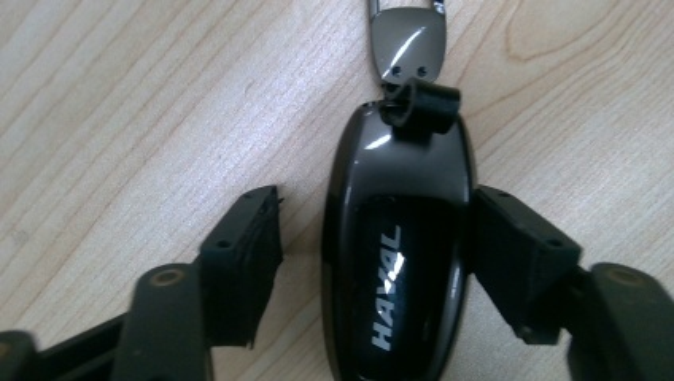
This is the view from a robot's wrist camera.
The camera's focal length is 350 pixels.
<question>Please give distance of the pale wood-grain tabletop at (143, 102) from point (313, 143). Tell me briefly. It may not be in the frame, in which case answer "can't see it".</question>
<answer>The estimated distance from point (313, 143) to the pale wood-grain tabletop at (143, 102) is 2.1 inches.</answer>
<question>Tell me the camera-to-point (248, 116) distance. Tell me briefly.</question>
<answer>The depth of point (248, 116) is 4.1 inches.</answer>
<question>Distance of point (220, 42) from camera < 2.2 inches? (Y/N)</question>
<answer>N.</answer>
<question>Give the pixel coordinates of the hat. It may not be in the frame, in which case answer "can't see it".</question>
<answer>can't see it</answer>
